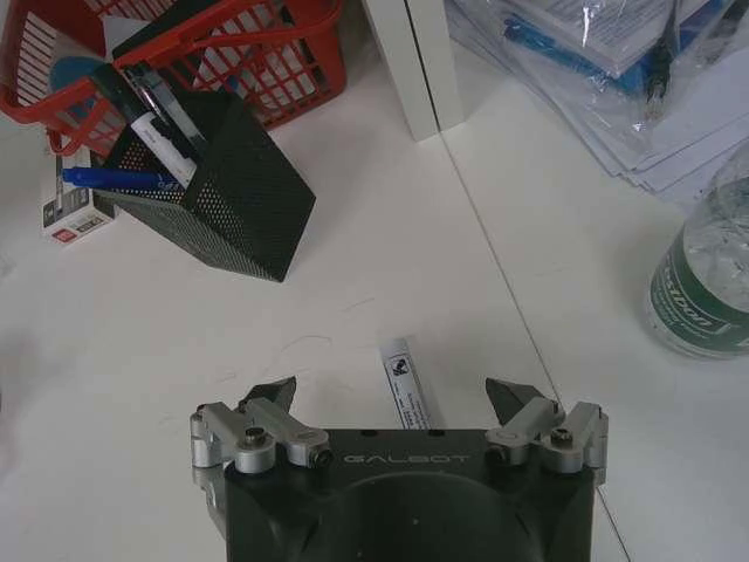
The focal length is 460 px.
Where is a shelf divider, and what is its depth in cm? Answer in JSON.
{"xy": [410, 64], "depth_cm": 26.9}
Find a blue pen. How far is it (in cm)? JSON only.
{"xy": [117, 179], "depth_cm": 25.8}
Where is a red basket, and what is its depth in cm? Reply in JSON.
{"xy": [235, 48], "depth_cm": 29.5}
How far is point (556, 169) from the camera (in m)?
0.292
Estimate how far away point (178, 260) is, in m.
0.363
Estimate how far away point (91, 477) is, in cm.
31.6
